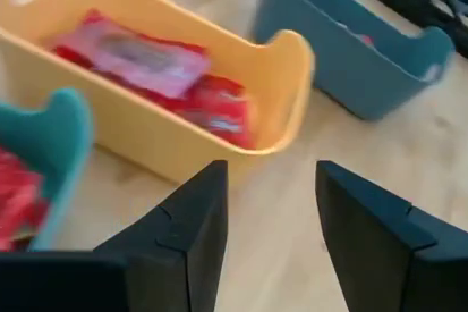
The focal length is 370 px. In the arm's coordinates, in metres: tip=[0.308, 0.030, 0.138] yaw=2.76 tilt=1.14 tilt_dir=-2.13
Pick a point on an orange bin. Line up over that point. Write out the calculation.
Orange bin: at (142, 55)
Where the gripper would land: (165, 311)
Offset right in the picture ≈ -0.051 m
Offset up in the picture ≈ 0.168 m
Picture right, in the arm's axes = (cos(yaw), sin(yaw)) = (cos(2.76), sin(2.76)) = (-0.928, 0.372)
Picture up, in the arm's axes = (-sin(yaw), cos(yaw)) = (-0.372, -0.928)
Move = offset right × picture right + offset up × picture up = -0.051 × (-0.928, 0.372) + 0.168 × (-0.372, -0.928) = (-0.015, -0.175) m
New position = tip + move = (0.308, 0.030) + (-0.015, -0.175) = (0.293, -0.145) m
Length of the move = √((-0.015)² + (-0.175)²) = 0.176 m
Lined up before the move (within 0.02 m)? 0.176 ≥ 0.02, so no
